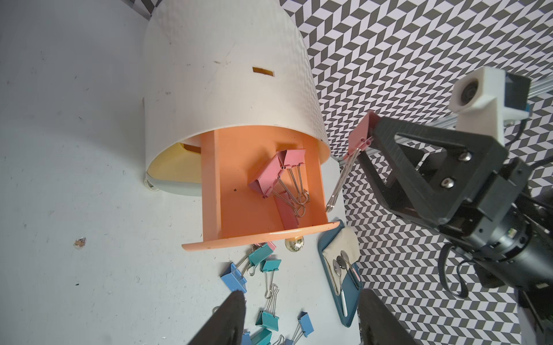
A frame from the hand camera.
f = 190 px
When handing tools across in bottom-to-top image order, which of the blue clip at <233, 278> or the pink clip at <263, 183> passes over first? the blue clip
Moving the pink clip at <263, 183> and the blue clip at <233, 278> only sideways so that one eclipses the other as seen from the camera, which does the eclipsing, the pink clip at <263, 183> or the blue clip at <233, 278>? the pink clip
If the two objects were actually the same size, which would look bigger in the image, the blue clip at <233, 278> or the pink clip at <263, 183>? the pink clip
